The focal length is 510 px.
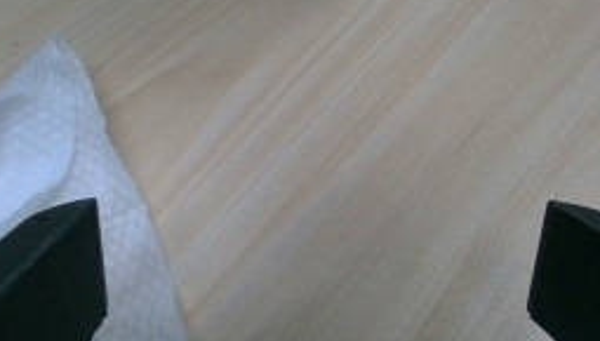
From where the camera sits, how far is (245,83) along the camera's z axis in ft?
0.563

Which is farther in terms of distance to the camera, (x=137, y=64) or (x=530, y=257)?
(x=137, y=64)

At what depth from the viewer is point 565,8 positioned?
0.601 ft

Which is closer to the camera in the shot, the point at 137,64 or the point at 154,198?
the point at 154,198

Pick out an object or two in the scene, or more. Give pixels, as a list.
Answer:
- tissue [5,222]

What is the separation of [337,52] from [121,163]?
0.082m

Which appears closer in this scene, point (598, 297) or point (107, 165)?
point (598, 297)

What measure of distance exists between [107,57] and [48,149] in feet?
0.195

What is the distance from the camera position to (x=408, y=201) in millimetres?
144

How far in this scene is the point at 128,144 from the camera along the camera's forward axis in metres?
0.160

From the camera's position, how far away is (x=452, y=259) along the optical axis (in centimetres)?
13.4

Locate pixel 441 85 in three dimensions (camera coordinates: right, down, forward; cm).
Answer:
(4.5, -2.7, 16.6)

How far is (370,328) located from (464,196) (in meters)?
0.046

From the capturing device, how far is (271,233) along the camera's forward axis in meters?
0.141

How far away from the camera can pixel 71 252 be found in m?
0.081

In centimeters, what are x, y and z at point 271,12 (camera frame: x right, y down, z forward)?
(-1.1, -5.8, 19.0)

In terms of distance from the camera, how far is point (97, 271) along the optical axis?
0.293 feet
